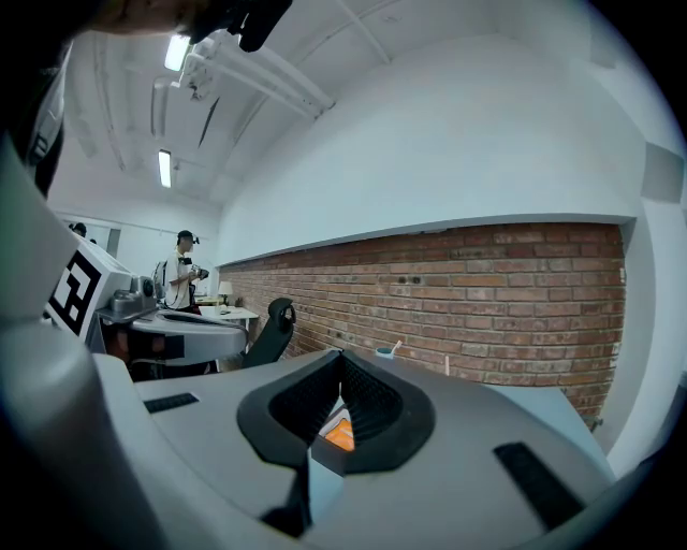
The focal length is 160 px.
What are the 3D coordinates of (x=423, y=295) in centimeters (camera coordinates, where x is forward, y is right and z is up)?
(71.1, 37.2, -10.7)

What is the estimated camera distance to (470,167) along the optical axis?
1.589 ft

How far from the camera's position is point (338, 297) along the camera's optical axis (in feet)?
3.351

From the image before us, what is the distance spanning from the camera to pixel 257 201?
1.814 meters

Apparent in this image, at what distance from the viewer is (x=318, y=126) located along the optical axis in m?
1.191

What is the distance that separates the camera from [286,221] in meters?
1.270

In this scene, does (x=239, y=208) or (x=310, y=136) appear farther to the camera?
(x=239, y=208)

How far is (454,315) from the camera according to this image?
616 mm

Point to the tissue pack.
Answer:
[339,432]

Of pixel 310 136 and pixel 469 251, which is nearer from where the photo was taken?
pixel 469 251

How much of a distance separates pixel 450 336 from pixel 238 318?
6.077 ft

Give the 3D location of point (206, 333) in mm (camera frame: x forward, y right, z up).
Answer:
(102, -109, -48)

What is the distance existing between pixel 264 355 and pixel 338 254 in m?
0.767

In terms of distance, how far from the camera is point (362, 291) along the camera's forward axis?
0.920m

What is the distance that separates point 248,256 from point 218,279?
8.768 ft

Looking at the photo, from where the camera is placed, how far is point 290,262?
1.400 m

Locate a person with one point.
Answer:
(186,270)

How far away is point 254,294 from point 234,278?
1015mm

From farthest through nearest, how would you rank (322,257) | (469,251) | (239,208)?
1. (239,208)
2. (322,257)
3. (469,251)
